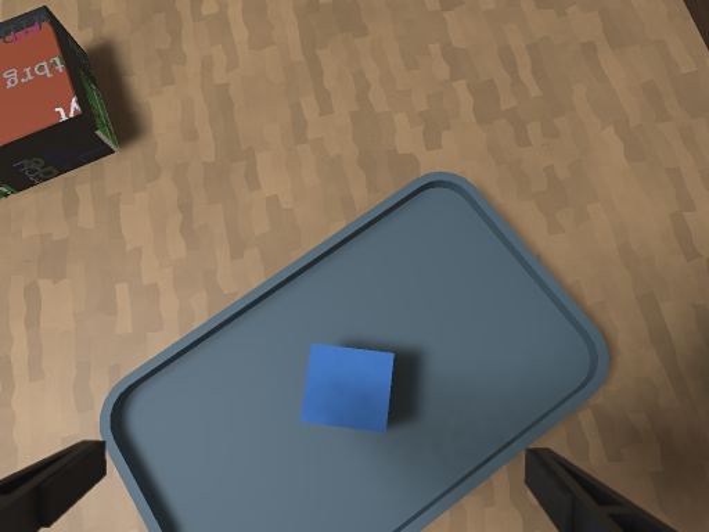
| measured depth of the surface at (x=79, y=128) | 269 mm. |
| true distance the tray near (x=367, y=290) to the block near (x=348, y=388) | 62 mm. |
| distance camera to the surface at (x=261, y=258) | 277 mm. |
